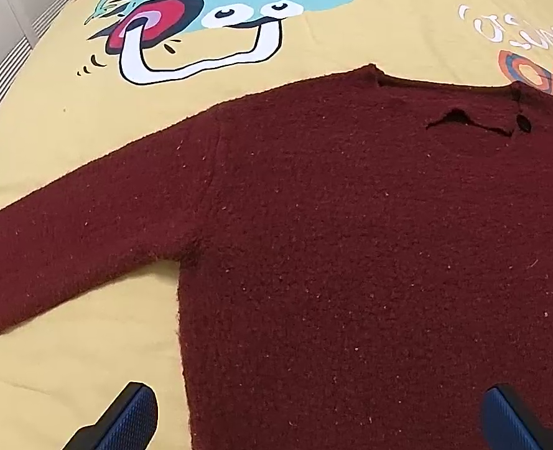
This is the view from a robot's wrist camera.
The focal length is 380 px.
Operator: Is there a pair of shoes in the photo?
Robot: No, there are no shoes.
Operator: For this image, determine the depth of the yellow bedspread at (376, 22). (in inches)
Robot: Approx. 19 in.
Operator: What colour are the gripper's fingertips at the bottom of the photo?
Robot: The gripper's fingertips are blue and black.
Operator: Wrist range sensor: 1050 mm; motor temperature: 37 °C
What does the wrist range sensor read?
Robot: 1050 mm
Operator: Range to the spot at pixel (487, 210), in inches?
Robot: Approx. 11 in.
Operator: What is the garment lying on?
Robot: The garment is lying on a printed sheet or bedspread.
Operator: Is the dark red knitted sweater at (407, 277) at less than 6.9 in from the camera? (Y/N)
Robot: N.
